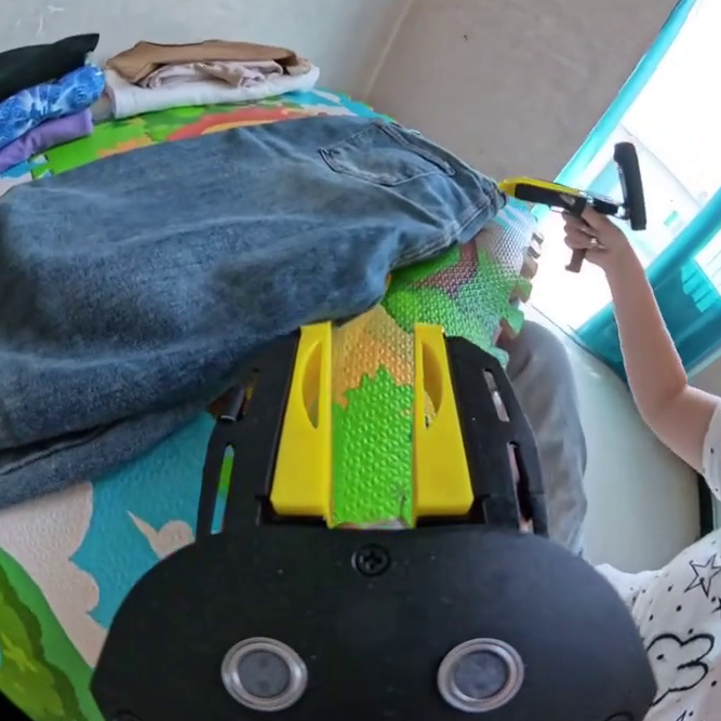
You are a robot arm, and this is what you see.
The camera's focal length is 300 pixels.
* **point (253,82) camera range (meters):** 0.409
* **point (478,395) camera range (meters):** 0.087
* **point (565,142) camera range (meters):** 0.937
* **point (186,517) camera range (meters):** 0.150
